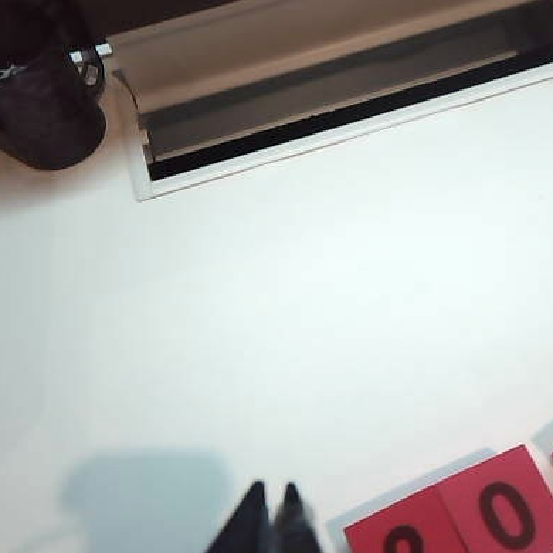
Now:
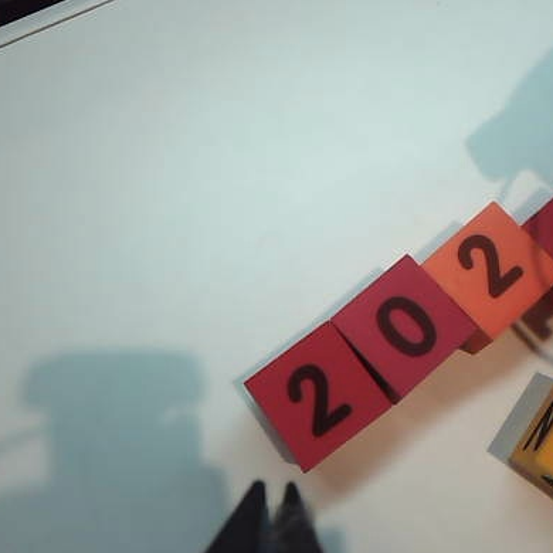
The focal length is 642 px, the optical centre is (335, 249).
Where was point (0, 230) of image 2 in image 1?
[132, 357]
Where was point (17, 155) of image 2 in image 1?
[156, 291]
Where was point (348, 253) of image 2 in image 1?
[445, 417]
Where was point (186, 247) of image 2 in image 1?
[294, 392]
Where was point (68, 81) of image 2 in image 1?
[208, 231]
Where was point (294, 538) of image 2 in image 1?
on the gripper
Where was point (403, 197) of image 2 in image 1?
[502, 369]
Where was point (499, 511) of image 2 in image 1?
out of view
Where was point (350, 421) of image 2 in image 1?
out of view
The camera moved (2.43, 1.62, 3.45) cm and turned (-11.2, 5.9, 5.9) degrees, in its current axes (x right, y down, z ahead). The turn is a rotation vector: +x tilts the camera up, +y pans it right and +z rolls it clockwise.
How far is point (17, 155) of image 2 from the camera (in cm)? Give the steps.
In image 1: (156, 291)
Lens distortion: small
With the camera's turn undone = (156, 291) rotated by (11.2, -5.9, -5.9) degrees = (80, 187)
Disparity in x = 80 - 17 = 63 px
Pixels from centre = 80 - 335 = -255 px
Depth = (focal length · move right - pixels from centre · move ahead) / disparity = (642 · 2.43 - (-255) · 3.45) / 63 = (1560.06 - (-879.75)) / 63 = 2439.81 / 63 = 38.7 cm
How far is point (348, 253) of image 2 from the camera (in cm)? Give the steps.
In image 1: (445, 417)
Lens distortion: small
With the camera's turn undone = (445, 417) rotated by (11.2, -5.9, -5.9) degrees = (385, 278)
Disparity in x = 385 - 348 = 37 px
Pixels from centre = 385 - 335 = 50 px
Depth = (focal length · move right - pixels from centre · move ahead) / disparity = (642 · 2.43 - 50 · 3.45) / 37 = (1560.06 - 172.5) / 37 = 1387.56 / 37 = 37.5 cm
